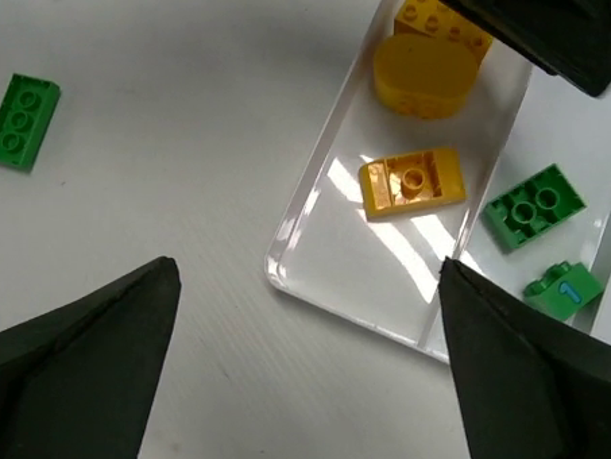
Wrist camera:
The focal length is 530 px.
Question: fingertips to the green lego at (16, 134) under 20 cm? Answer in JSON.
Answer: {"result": false}

